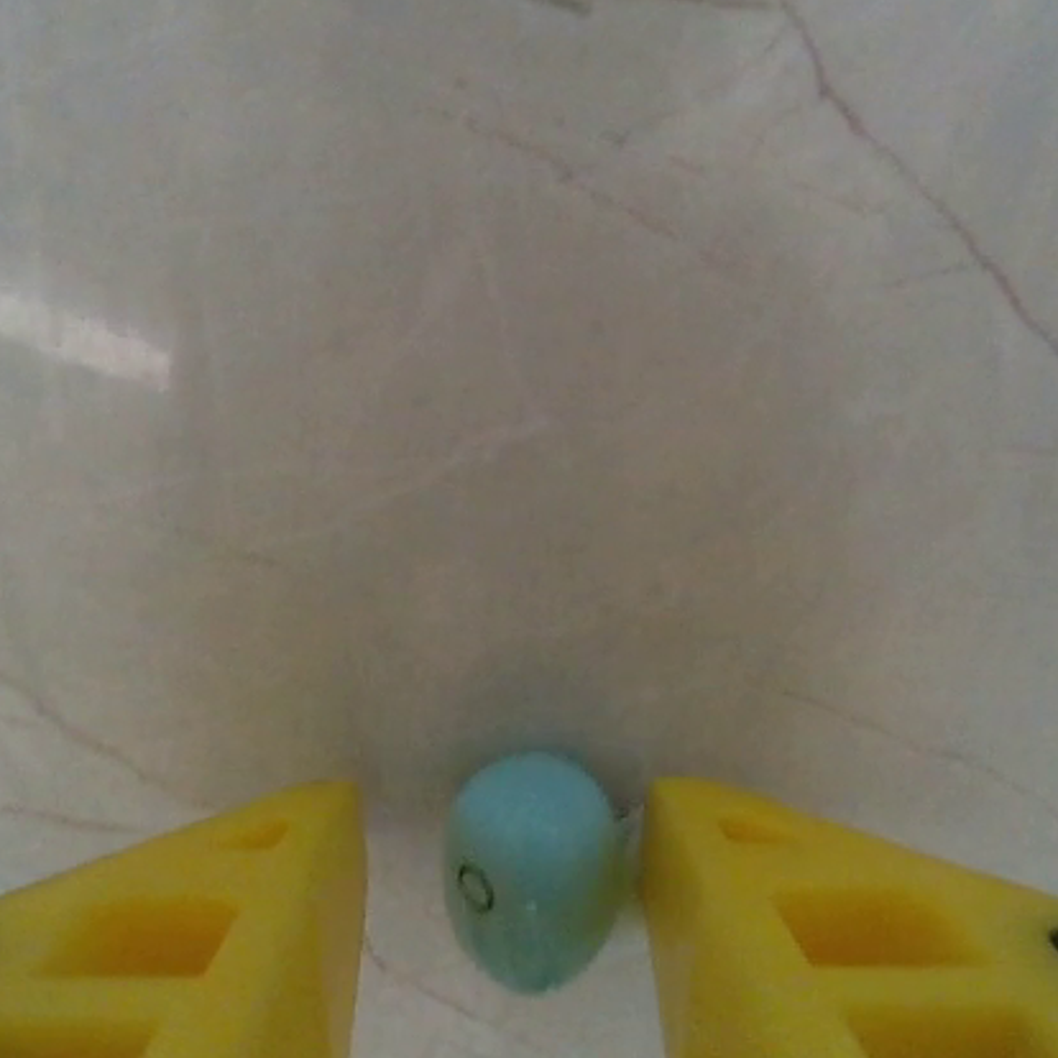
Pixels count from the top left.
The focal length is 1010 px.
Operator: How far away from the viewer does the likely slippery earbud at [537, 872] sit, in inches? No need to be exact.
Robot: approximately 3 in
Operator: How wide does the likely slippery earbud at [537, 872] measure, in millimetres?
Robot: approximately 16 mm
